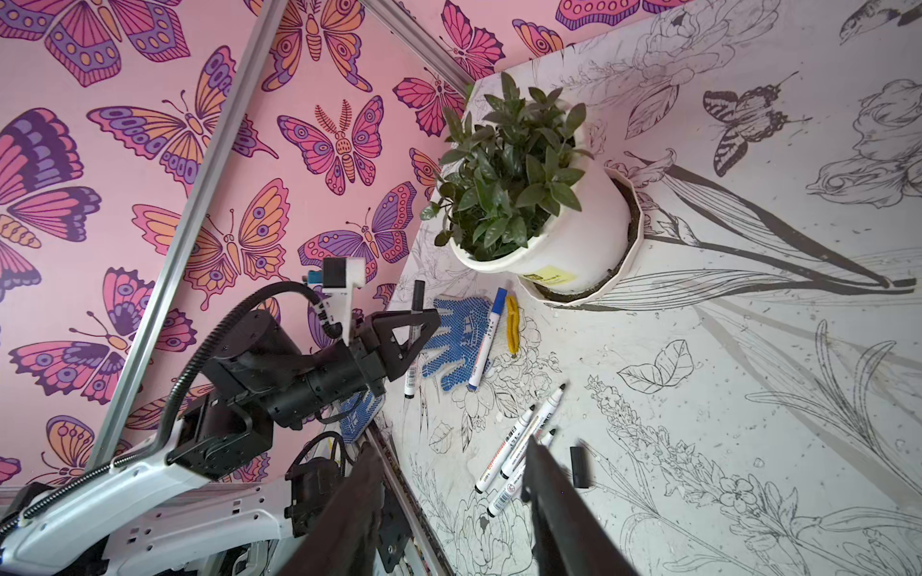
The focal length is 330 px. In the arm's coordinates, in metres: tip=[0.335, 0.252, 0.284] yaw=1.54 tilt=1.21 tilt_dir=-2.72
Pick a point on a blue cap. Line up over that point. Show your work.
Blue cap: at (501, 293)
Spot straight below the gripper: (714, 476)
Error right in the image ≈ -0.170 m
Error up in the image ≈ 0.210 m
Image right, in the arm's axes = (cos(yaw), sin(yaw)) = (cos(1.54), sin(1.54)) = (0.031, 1.000)
Image up, in the arm's axes = (-sin(yaw), cos(yaw)) = (-1.000, 0.031)
Move = error right × image right + error up × image up = -0.170 × (0.031, 1.000) + 0.210 × (-1.000, 0.031) = (-0.215, -0.163) m
New position = tip + move = (0.335, 0.252) + (-0.215, -0.163) = (0.120, 0.089) m
Length of the move = √((-0.215)² + (-0.163)²) = 0.270 m
Already lined up (within 0.02 m)? 0.270 ≥ 0.02, so no
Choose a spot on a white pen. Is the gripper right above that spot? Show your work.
White pen: at (523, 421)
Spot straight below the gripper: (714, 476)
Error right in the image ≈ -0.165 m
Error up in the image ≈ 0.055 m
Image right, in the arm's axes = (cos(yaw), sin(yaw)) = (cos(1.54), sin(1.54)) = (0.031, 1.000)
Image up, in the arm's axes = (-sin(yaw), cos(yaw)) = (-1.000, 0.031)
Move = error right × image right + error up × image up = -0.165 × (0.031, 1.000) + 0.055 × (-1.000, 0.031) = (-0.060, -0.163) m
New position = tip + move = (0.335, 0.252) + (-0.060, -0.163) = (0.275, 0.089) m
Length of the move = √((-0.060)² + (-0.163)²) = 0.174 m
Lined up (within 0.02 m)? 0.174 ≥ 0.02, so no
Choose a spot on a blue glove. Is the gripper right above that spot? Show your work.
Blue glove: at (466, 315)
Spot straight below the gripper: (714, 476)
Error right in the image ≈ -0.256 m
Error up in the image ≈ 0.213 m
Image right, in the arm's axes = (cos(yaw), sin(yaw)) = (cos(1.54), sin(1.54)) = (0.031, 1.000)
Image up, in the arm's axes = (-sin(yaw), cos(yaw)) = (-1.000, 0.031)
Move = error right × image right + error up × image up = -0.256 × (0.031, 1.000) + 0.213 × (-1.000, 0.031) = (-0.221, -0.249) m
New position = tip + move = (0.335, 0.252) + (-0.221, -0.249) = (0.114, 0.003) m
Length of the move = √((-0.221)² + (-0.249)²) = 0.333 m
Lined up (within 0.02 m)? 0.333 ≥ 0.02, so no
